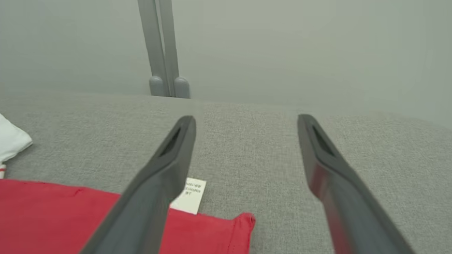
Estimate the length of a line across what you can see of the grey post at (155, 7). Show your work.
Actual span ≈ 8.3 cm
Edges: (138, 10), (172, 5)
Span in the image = √((172 - 138)² + (10 - 5)²) = 34 px
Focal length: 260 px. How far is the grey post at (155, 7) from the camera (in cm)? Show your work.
Depth = focal length · actual span / span in the image = 260 · 8.3 / 34 = 63.5 cm
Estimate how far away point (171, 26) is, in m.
0.63
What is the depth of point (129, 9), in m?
0.61
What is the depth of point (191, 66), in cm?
68.4
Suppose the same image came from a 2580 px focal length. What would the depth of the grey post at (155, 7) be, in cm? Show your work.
Depth = focal length · actual span / span in the image = 2580 · 8.3 / 34 = 629.8 cm
